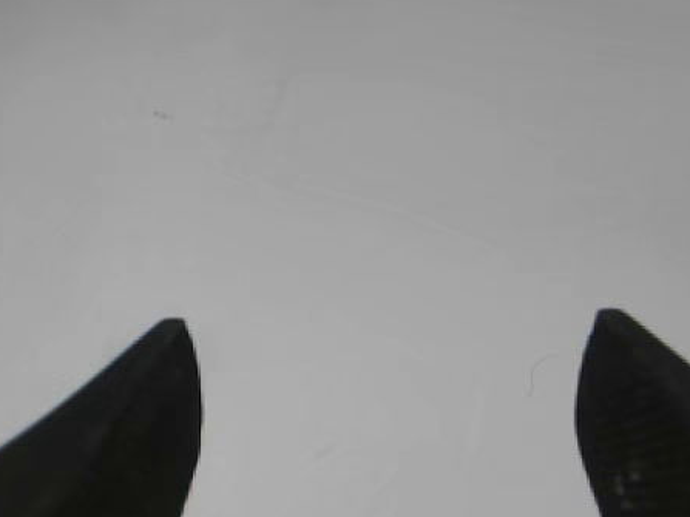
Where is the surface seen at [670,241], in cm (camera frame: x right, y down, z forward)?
(16.7, -0.9, 38.0)

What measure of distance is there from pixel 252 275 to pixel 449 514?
0.480ft

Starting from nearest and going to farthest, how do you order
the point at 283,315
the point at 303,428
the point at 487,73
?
the point at 303,428 < the point at 283,315 < the point at 487,73

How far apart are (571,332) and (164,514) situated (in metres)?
0.278

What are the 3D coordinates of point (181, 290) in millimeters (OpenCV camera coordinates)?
(-79, 15, 375)

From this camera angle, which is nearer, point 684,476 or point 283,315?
point 684,476

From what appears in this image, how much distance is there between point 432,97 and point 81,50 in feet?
0.716

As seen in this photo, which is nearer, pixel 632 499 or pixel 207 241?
pixel 632 499

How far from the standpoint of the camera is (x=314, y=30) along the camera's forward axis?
48.1 centimetres

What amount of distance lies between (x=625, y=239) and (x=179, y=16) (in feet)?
1.017

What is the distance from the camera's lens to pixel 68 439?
3.40 inches

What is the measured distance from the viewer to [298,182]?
16.16 inches

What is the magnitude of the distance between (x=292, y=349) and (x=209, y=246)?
7.4cm

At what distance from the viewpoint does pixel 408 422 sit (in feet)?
1.091

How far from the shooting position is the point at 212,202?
40.5 centimetres

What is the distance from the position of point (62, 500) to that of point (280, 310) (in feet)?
0.955

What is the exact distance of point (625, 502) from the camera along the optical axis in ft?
0.341

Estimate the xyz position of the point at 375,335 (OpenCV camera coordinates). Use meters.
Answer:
(0.015, 0.036, 0.357)

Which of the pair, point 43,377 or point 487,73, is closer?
point 43,377

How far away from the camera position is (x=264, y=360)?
0.352 meters

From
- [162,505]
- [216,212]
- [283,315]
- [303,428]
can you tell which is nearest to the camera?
[162,505]

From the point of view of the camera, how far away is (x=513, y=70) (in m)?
0.454

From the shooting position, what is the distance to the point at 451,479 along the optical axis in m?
0.318
